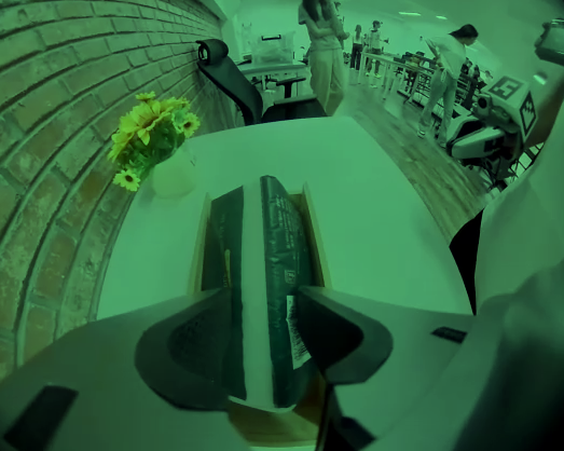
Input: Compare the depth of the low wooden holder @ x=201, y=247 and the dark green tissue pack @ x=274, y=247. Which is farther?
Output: The low wooden holder.
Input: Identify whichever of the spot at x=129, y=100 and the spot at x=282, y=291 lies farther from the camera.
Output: The spot at x=129, y=100.
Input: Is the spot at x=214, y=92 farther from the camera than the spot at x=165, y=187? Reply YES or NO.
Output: YES.
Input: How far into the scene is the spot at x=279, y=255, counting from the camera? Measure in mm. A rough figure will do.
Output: About 106 mm.
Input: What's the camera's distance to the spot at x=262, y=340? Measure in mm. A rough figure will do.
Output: About 85 mm.
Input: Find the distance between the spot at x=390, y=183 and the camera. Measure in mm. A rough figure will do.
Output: About 280 mm.
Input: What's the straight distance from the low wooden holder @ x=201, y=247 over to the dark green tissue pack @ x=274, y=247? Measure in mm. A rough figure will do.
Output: About 73 mm.
